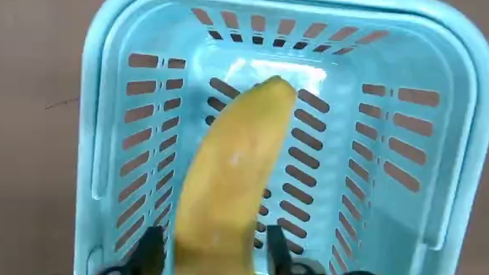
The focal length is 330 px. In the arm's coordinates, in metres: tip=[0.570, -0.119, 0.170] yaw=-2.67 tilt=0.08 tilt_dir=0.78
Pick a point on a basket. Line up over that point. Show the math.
Basket: pixel (103, 80)
Where the gripper would land: (216, 238)
Gap right in the picture ≈ -0.058 m
Gap up in the picture ≈ 0.076 m
Picture right, in the arm's axes = (cos(yaw), sin(yaw)) = (cos(-2.67), sin(-2.67)) = (-0.891, -0.454)
Picture up, in the arm's axes = (-sin(yaw), cos(yaw)) = (0.454, -0.891)
Move = gap right × picture right + gap up × picture up = -0.058 × (-0.891, -0.454) + 0.076 × (0.454, -0.891) = (0.086, -0.041) m
Target = tip + move = (0.570, -0.119) + (0.086, -0.041) = (0.656, -0.160) m
Distance to move = √(0.086² + (-0.041)²) = 0.095 m
Lined up to begin with (within 0.02 m)? 0.095 ≥ 0.02, so no
